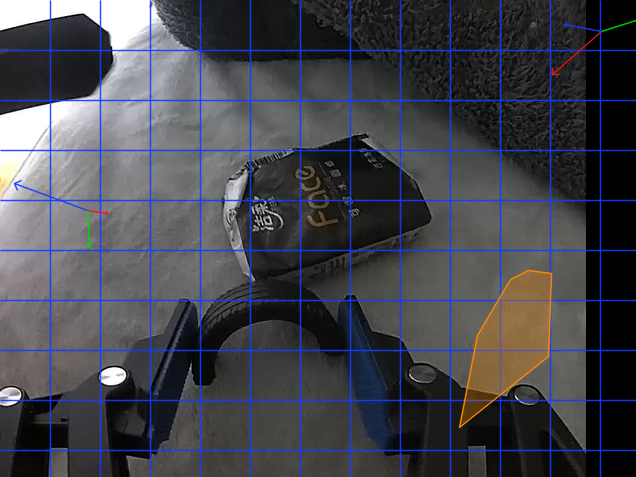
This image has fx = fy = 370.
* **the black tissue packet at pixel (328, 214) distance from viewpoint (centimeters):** 13.4
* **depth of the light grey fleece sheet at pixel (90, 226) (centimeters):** 16.1
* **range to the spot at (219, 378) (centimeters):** 11.6
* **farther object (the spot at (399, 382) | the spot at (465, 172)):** spot at (465, 172)
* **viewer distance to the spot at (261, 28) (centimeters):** 21.8
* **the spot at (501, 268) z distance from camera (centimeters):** 13.0
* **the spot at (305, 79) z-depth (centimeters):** 22.1
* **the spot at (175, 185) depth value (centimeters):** 17.2
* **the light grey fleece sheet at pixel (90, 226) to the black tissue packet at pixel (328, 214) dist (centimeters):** 11.6
